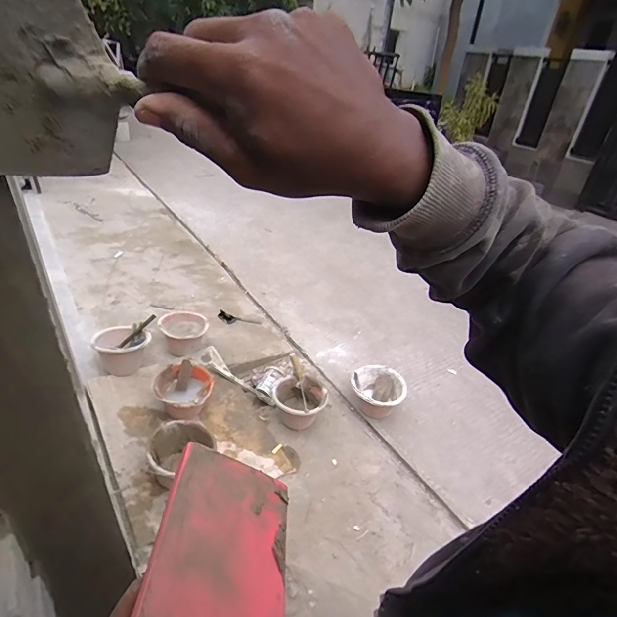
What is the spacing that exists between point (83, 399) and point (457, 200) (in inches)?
64.61

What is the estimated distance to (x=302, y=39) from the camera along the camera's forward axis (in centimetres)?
18.0

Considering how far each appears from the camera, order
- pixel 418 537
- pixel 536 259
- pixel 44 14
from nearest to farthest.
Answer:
pixel 44 14
pixel 536 259
pixel 418 537

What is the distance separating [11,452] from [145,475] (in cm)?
115.6

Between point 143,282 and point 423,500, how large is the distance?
189.0 cm

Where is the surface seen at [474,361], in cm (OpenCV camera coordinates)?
(16.0, 5.1, 37.7)

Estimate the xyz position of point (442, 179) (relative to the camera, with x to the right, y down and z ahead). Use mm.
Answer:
(76, -73, 220)

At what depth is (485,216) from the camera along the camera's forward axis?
246 millimetres

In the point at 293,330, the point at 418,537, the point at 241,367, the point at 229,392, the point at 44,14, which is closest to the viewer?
the point at 44,14

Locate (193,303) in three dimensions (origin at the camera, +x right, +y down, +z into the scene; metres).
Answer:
(-0.664, -0.030, 2.248)

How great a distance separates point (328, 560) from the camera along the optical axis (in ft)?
4.135

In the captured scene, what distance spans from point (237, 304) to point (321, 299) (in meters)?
0.487

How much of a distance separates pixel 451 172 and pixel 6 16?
0.237 metres

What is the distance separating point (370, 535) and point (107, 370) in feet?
3.939

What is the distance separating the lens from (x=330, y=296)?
224.6 cm

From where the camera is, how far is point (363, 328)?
2.095m

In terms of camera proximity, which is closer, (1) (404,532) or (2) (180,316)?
(1) (404,532)

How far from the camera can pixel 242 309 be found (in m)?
2.246

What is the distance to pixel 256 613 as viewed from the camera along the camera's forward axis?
0.723 feet

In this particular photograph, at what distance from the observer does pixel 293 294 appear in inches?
91.16

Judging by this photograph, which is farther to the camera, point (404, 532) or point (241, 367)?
point (241, 367)

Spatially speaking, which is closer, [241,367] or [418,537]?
[418,537]

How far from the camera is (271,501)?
29.8 cm
